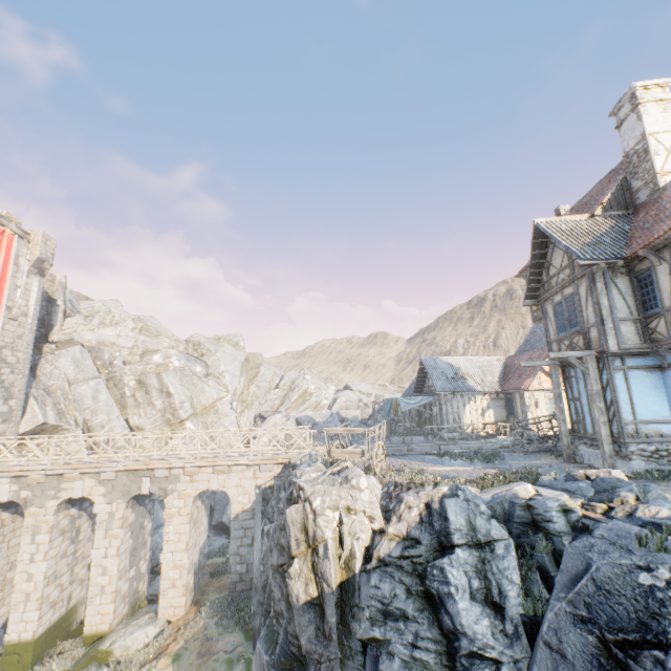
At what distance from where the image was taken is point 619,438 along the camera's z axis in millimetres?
11117

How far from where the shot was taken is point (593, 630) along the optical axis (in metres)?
4.98

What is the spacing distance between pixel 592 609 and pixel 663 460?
8.43m

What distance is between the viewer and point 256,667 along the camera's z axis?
382 inches

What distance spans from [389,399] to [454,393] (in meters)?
5.13

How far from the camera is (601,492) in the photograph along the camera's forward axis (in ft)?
25.5

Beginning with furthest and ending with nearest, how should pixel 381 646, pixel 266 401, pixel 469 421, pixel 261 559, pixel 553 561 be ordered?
pixel 266 401
pixel 469 421
pixel 261 559
pixel 553 561
pixel 381 646

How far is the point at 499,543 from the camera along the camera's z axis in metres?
7.01

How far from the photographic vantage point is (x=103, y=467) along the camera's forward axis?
15805mm

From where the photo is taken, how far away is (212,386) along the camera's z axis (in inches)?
1396

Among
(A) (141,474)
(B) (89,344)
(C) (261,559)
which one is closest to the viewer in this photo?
(C) (261,559)

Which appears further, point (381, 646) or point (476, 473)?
point (476, 473)

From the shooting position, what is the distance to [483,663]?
18.8 feet

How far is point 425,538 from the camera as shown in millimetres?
7414

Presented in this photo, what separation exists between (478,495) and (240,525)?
40.0ft

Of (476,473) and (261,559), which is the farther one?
(261,559)

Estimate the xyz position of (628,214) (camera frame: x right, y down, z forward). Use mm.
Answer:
(12071, -4988, 13820)

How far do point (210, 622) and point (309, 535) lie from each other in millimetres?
9501

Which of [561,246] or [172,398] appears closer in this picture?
[561,246]

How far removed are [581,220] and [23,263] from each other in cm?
3162

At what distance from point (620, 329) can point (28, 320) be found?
31.9m

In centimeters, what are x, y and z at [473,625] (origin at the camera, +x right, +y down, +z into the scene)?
(245, 516, 597)

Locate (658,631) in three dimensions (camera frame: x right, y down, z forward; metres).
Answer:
(4.41, 4.03, 4.57)
